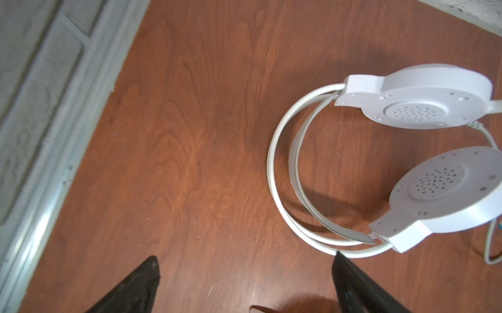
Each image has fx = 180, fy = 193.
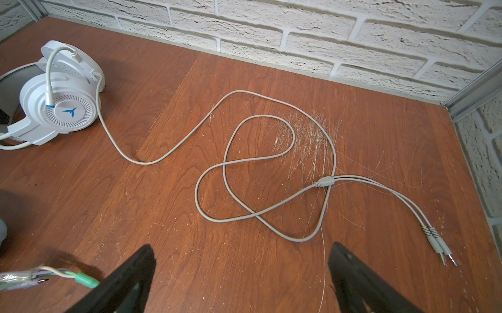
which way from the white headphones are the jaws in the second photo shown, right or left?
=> right
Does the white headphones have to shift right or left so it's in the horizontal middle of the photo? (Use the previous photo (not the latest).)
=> left
